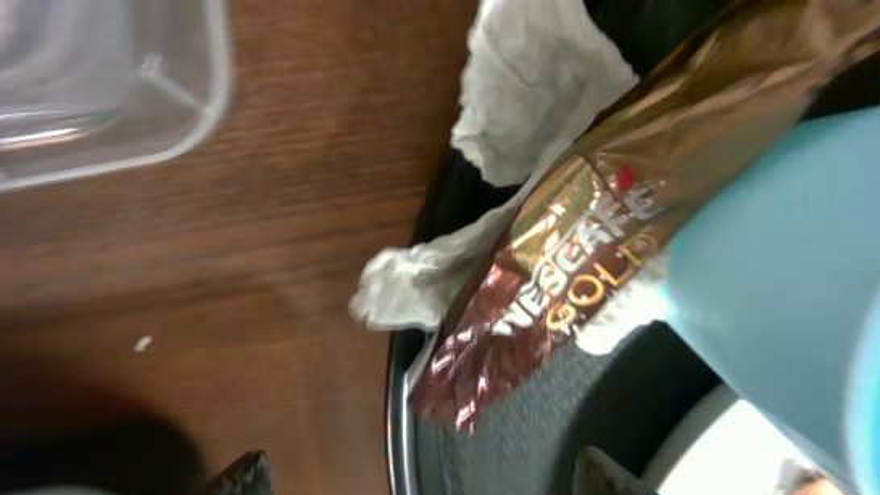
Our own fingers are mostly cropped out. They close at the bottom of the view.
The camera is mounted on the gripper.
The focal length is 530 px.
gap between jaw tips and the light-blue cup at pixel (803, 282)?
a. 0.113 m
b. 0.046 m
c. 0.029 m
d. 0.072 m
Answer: d
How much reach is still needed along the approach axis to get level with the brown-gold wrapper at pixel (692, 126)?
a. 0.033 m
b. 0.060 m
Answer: a
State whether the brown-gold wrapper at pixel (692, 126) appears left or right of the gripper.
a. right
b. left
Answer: a
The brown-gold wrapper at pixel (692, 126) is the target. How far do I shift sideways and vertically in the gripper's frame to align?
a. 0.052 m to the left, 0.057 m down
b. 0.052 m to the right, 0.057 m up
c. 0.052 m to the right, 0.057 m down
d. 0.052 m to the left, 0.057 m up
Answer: b
